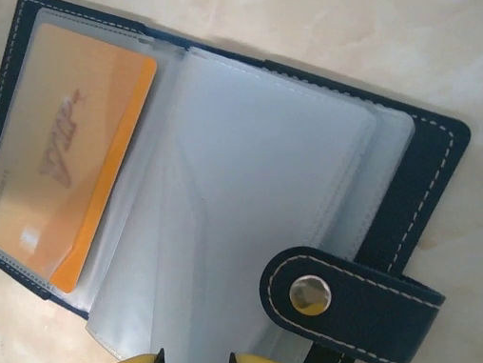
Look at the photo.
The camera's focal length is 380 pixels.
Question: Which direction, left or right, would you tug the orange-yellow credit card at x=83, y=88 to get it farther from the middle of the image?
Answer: Left

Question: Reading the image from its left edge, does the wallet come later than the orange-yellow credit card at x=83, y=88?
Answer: Yes

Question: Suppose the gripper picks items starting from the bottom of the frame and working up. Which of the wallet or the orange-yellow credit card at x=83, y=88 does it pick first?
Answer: The wallet

